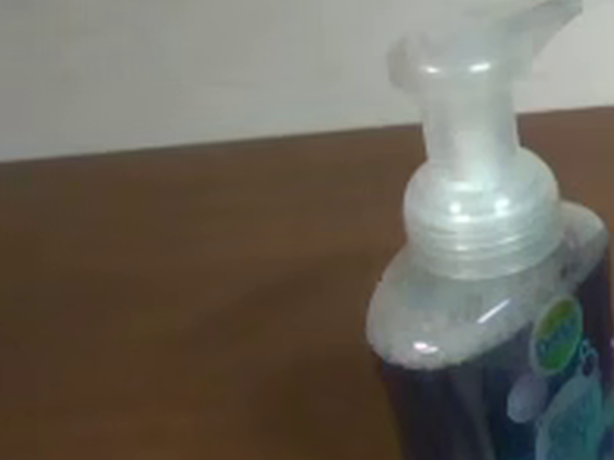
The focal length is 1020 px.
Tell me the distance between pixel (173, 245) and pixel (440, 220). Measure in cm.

32.0 cm

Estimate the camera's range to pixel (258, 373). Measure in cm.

43.9 cm or so.

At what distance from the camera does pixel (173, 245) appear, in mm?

Roughly 561 mm.

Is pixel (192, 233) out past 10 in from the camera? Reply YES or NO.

YES

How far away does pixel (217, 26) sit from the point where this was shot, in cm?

64.0 cm, roughly.

